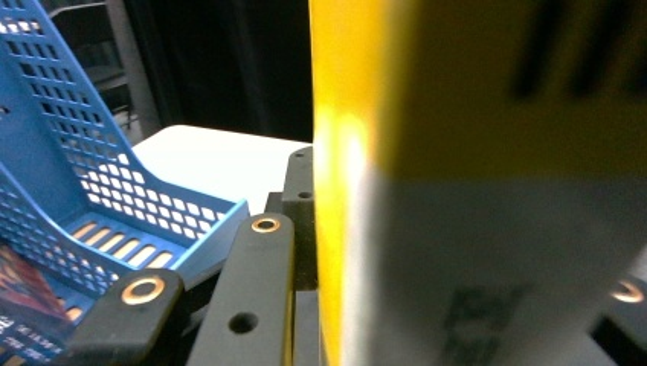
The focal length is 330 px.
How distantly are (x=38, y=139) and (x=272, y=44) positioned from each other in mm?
961

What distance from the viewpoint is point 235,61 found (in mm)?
1284

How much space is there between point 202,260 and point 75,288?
0.170m

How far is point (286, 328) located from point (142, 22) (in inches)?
57.88

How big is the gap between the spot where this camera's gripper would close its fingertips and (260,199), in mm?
318

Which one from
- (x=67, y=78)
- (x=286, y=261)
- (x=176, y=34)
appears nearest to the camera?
(x=286, y=261)

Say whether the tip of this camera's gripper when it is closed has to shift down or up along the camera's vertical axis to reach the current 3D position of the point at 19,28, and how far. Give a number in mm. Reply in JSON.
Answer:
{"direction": "up", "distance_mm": 133}

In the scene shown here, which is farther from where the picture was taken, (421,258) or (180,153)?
(180,153)

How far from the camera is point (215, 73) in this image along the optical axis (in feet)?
4.433

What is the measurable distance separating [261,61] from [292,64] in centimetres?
13.2

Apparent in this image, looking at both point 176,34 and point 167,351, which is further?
point 176,34

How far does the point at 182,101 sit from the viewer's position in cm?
148.2

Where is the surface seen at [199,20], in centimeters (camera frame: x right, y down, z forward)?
(-46.7, -61.6, 124.9)

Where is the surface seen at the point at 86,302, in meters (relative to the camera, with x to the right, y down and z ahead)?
(-0.208, 0.106, 0.288)

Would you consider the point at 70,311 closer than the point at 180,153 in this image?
Yes

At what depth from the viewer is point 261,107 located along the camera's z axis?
1.347m

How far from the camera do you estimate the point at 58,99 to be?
29.5 centimetres

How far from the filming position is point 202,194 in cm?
27.4

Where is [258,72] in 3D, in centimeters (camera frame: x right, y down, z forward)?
(-24.2, -42.2, 126.4)

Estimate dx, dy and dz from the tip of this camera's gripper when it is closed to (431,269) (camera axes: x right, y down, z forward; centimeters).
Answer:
(0.4, 0.5, -6.7)

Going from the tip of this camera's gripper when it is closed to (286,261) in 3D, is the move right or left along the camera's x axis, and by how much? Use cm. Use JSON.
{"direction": "left", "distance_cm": 1.8}

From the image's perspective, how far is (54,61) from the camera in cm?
26.8

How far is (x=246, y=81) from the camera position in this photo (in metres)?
1.311

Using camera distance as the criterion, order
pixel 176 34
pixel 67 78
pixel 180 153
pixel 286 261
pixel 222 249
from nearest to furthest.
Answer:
1. pixel 286 261
2. pixel 222 249
3. pixel 67 78
4. pixel 180 153
5. pixel 176 34

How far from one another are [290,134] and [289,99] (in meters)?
0.151

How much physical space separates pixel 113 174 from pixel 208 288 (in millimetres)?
307

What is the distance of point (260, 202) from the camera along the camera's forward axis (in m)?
0.413
